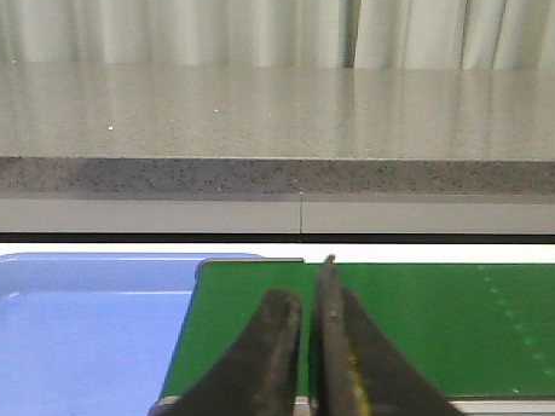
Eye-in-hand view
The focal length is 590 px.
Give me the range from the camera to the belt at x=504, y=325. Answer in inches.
14.5
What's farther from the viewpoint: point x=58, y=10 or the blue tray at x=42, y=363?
point x=58, y=10
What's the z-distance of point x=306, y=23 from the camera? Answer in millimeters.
1156
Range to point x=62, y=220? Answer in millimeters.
645
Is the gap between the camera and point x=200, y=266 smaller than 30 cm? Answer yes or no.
no
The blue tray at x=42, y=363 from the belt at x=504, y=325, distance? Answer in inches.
12.9
